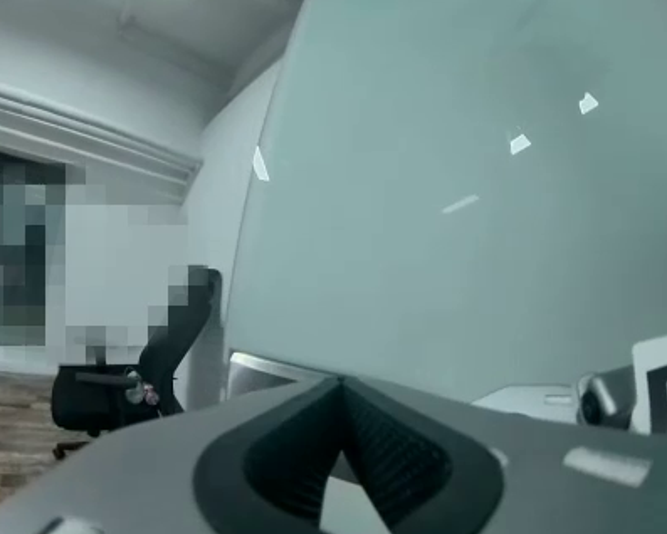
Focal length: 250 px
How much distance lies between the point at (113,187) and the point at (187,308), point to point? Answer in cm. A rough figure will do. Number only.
145

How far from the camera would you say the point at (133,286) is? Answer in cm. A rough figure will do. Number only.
179

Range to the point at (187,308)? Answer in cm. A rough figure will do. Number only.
117

